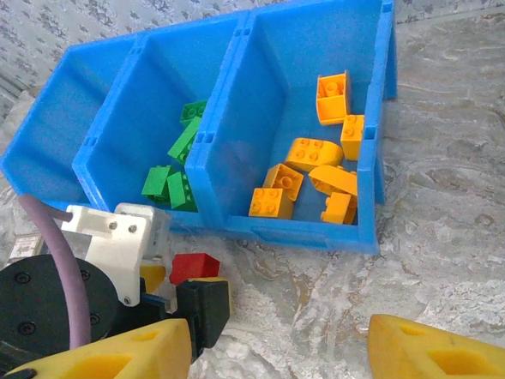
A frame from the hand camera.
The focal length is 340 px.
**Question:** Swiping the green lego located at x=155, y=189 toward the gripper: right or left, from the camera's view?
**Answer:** Right

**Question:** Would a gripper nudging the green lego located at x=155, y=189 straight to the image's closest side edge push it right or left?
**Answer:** Left

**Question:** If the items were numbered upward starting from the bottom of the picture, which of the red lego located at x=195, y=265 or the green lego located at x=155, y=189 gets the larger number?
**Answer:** The green lego

